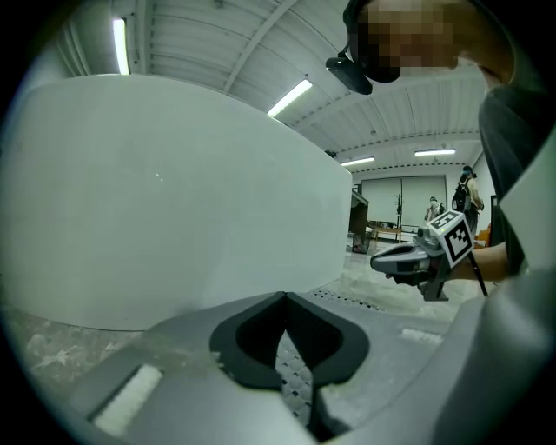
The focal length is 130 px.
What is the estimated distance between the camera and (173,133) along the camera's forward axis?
0.566ft

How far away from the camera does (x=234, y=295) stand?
284 mm

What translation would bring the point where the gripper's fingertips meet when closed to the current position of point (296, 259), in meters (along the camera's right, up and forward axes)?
(0.041, -0.057, 0.307)

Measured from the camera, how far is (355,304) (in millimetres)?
383

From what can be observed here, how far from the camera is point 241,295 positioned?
29.7cm

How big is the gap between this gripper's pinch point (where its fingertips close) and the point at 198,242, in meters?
0.208

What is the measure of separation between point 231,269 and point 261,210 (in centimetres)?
15.6

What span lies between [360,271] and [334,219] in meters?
0.491

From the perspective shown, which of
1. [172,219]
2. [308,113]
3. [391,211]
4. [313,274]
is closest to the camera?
[172,219]

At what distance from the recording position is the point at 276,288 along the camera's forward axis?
0.372 metres

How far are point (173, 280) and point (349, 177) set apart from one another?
0.794 meters

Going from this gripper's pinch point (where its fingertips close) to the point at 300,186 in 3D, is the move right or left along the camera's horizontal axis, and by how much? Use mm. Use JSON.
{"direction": "right", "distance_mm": 49}

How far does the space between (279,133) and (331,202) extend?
334 mm

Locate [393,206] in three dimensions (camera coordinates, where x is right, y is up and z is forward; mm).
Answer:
(4180, 724, 4029)

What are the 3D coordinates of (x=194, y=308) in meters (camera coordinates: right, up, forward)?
(-0.188, -0.178, 0.224)

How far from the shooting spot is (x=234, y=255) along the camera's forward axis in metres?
0.281

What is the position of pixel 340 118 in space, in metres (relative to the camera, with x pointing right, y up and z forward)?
(1.348, 2.476, 2.382)

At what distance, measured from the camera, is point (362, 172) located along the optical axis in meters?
4.833

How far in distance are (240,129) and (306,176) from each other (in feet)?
0.791

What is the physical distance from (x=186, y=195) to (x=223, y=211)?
7.9 cm

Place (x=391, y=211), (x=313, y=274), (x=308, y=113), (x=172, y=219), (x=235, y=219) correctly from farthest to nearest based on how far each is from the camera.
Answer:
(x=391, y=211)
(x=308, y=113)
(x=313, y=274)
(x=235, y=219)
(x=172, y=219)

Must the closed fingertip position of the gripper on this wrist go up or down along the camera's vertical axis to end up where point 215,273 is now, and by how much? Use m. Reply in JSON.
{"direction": "down", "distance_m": 0.049}

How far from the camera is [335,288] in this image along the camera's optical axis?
1.742 ft

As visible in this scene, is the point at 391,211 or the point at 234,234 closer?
the point at 234,234

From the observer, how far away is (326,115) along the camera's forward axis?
7.167ft

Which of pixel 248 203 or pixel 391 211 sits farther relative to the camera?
pixel 391 211

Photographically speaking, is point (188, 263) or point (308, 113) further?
point (308, 113)
